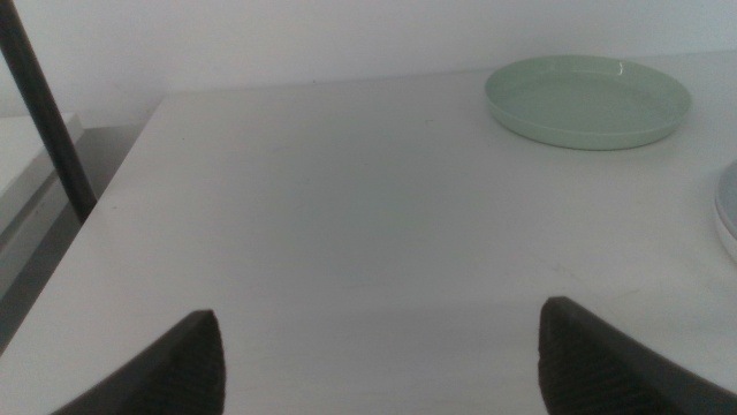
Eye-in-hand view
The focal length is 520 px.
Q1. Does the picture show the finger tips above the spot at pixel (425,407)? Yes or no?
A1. Yes.

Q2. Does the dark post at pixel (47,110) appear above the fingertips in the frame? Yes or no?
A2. Yes.

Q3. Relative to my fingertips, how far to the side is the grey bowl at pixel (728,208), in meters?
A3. Right by 0.251 m.

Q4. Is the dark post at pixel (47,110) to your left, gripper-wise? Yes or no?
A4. Yes.

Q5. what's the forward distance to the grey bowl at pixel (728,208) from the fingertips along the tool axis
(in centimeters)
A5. ~24.4 cm.

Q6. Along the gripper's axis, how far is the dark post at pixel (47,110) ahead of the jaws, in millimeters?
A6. ~271 mm.

